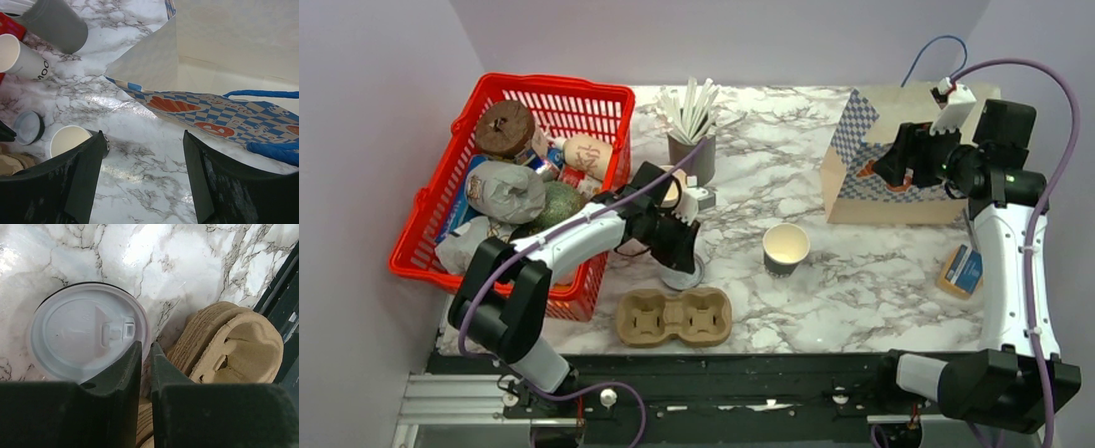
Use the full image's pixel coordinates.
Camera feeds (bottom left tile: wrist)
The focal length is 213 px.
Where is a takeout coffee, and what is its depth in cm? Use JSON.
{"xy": [83, 331], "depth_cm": 17.9}
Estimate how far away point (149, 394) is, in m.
0.241
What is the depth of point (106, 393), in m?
0.063
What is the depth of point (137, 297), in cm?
20.1
